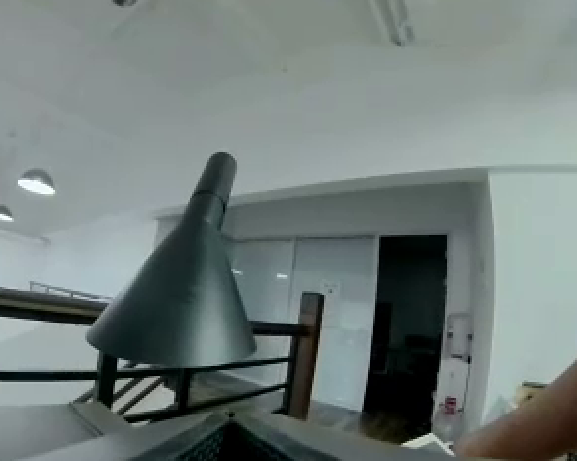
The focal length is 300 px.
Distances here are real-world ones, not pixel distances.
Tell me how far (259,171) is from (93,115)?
2.850 m

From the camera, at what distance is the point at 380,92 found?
246.2 centimetres

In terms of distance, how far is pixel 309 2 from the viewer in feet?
7.706

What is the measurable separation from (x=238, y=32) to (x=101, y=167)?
3189mm

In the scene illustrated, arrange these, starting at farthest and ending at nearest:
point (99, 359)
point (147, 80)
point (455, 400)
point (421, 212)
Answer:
point (421, 212) > point (147, 80) > point (455, 400) > point (99, 359)

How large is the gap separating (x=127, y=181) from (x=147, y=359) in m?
4.286

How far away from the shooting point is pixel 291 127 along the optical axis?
9.100 feet

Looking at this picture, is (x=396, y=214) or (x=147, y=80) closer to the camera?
(x=147, y=80)

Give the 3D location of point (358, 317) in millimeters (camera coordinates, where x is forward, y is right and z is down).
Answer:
(3949, 973, 1157)

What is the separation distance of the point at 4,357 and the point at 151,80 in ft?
10.802

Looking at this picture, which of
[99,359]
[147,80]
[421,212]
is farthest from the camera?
[421,212]

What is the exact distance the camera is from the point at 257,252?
16.354ft

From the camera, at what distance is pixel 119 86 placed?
322.2 cm

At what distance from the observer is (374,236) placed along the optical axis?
414.5 centimetres

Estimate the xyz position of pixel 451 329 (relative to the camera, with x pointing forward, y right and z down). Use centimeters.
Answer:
(307.4, 183.3, 103.6)

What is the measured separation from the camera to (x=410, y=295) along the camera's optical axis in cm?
379.8

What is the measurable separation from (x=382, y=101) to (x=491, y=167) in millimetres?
993

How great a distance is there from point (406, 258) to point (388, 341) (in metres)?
1.118

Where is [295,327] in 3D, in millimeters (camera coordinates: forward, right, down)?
(2015, 60, 671)

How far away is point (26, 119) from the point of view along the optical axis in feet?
11.016

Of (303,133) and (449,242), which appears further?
(449,242)

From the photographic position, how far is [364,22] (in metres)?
2.472

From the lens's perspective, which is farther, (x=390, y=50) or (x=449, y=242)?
(x=449, y=242)
